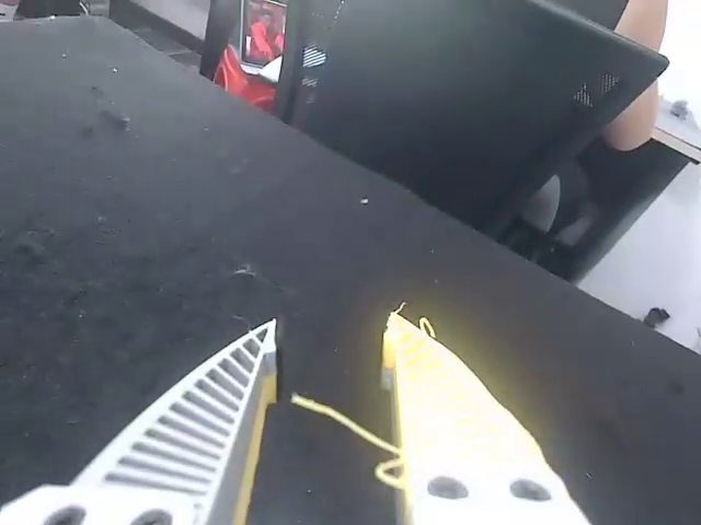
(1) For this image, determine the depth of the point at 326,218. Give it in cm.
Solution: ~40.5 cm.
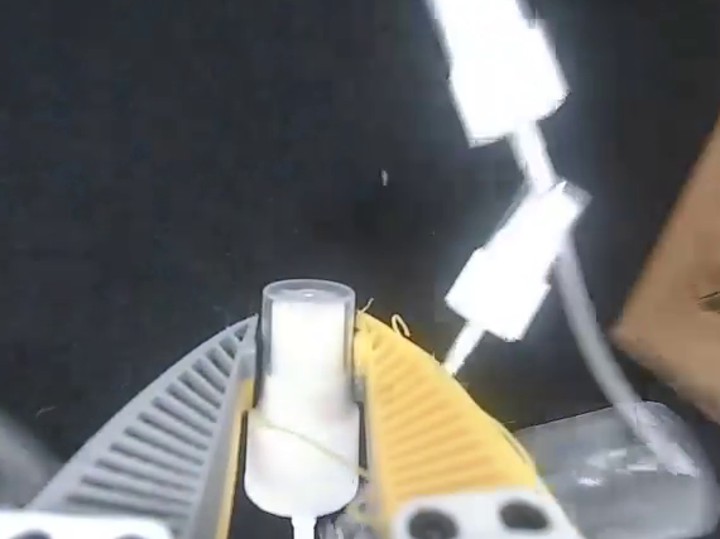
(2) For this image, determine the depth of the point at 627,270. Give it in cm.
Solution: ~19.1 cm.
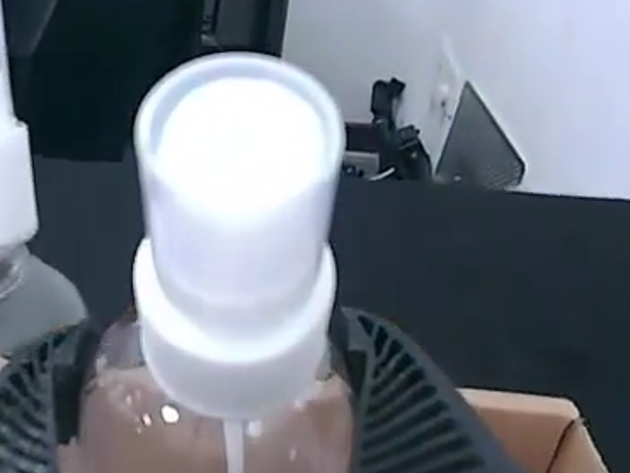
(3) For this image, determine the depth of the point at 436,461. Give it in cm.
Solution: ~9.5 cm.
